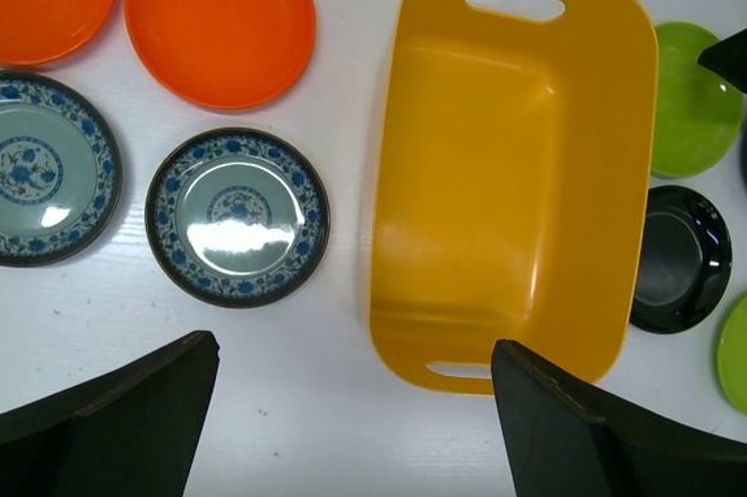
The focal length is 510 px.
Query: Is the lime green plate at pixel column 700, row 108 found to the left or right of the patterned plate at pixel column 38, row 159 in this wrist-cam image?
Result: right
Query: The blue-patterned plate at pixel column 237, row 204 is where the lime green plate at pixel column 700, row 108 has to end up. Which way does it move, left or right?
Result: left
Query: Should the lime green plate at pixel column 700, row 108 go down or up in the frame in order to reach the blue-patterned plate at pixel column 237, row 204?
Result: down
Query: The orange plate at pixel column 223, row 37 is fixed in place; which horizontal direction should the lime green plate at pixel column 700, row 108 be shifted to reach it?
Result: left
